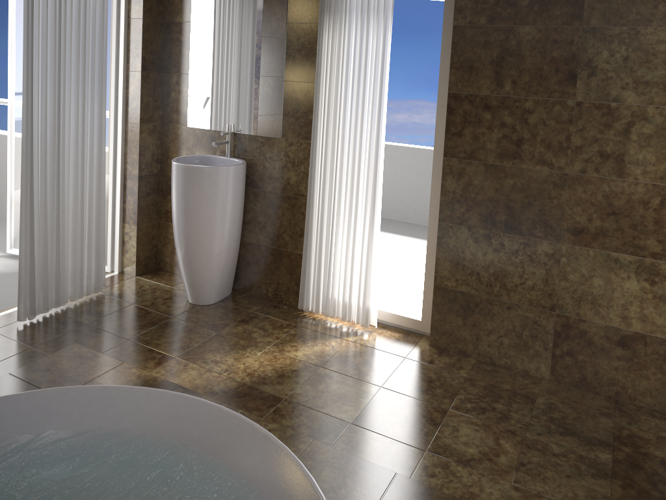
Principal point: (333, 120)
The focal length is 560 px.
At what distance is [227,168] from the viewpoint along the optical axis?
3372mm

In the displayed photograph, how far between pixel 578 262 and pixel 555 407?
677 millimetres

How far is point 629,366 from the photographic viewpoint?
106 inches

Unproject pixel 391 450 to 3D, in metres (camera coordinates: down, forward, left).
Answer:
(1.32, 2.26, -0.24)

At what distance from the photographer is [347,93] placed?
3286mm

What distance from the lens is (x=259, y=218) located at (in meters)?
3.65

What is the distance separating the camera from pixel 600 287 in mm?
2729

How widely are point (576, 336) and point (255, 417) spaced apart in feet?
5.33

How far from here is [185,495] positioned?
6.08 feet

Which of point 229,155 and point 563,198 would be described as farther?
point 229,155

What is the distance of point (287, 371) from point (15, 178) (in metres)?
2.69

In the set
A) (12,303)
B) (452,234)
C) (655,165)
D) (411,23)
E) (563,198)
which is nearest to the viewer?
(655,165)

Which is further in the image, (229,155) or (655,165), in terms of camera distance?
(229,155)

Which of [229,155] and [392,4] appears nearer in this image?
[392,4]

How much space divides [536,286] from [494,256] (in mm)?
248

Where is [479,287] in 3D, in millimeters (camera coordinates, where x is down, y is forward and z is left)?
(891, 3004, -784)

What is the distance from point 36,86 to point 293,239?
173 centimetres

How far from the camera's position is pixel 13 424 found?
2.09 meters

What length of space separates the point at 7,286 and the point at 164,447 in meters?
2.24

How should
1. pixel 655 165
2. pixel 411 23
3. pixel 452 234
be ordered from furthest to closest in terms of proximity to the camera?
pixel 411 23, pixel 452 234, pixel 655 165

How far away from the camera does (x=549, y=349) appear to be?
2854mm

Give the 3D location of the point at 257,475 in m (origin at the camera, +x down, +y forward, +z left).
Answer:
(1.21, 1.92, 0.26)

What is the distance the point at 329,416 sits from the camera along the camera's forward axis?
2.46 meters
